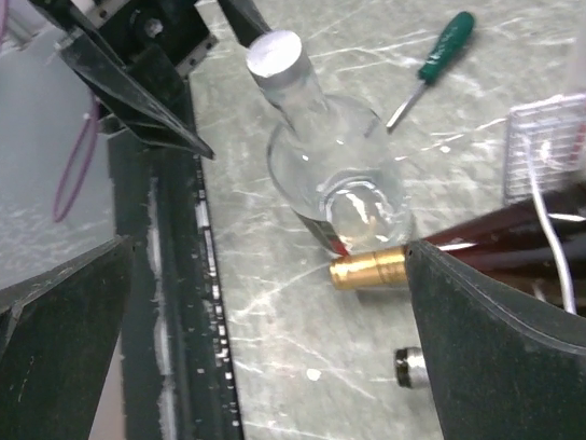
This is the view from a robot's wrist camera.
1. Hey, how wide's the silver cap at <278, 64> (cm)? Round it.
The silver cap at <278, 64>: about 3 centimeters.
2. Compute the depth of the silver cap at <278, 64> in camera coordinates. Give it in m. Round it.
0.25 meters, roughly.
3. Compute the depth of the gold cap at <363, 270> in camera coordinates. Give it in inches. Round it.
It's 15 inches away.
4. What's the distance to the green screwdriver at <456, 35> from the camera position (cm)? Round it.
Roughly 48 centimeters from the viewpoint.
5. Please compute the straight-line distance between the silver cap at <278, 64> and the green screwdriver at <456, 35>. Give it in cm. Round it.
Around 31 centimeters, point to point.
